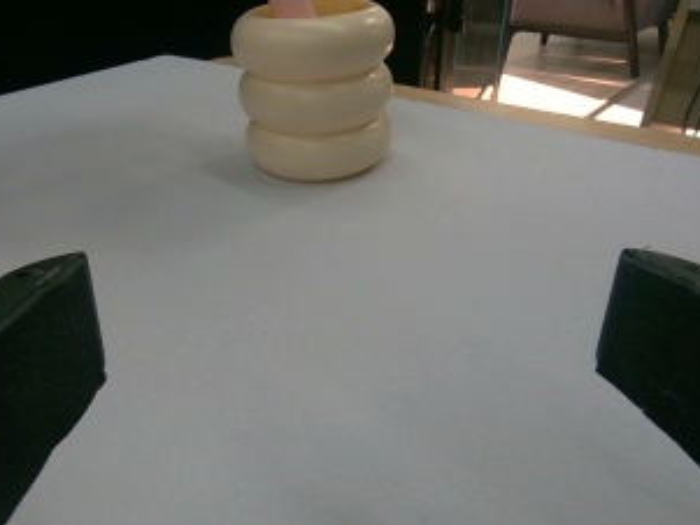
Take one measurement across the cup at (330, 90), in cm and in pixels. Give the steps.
Physical size ≈ 9.7 cm
Edge pixels: (240, 90), (391, 90)
Size in pixels = 391 - 240 = 151 px
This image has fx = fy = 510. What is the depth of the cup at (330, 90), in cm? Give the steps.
Depth = focal length · physical size / size in pixels = 510 · 9.7 / 151 = 32.8 cm
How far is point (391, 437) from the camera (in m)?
0.172
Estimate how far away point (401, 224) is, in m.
0.289
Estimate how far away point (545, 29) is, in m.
3.036
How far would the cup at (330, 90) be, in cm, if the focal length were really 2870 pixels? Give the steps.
Depth = focal length · physical size / size in pixels = 2870 · 9.7 / 151 = 184.4 cm
